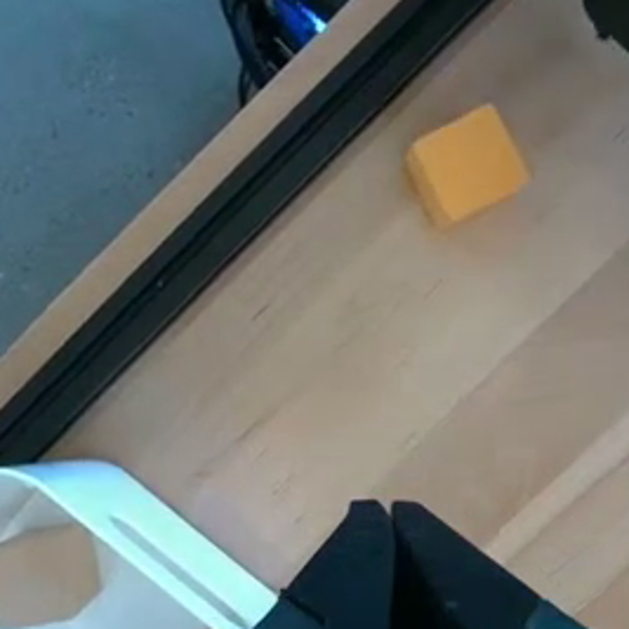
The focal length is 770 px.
Looking through the camera, the orange block near [467, 163] is about 26.1 cm away.
The breadth of the orange block near [467, 163] is about 3.6 cm.
Measured from the camera, the black frame rail near [147, 283] is 28.1 cm away.
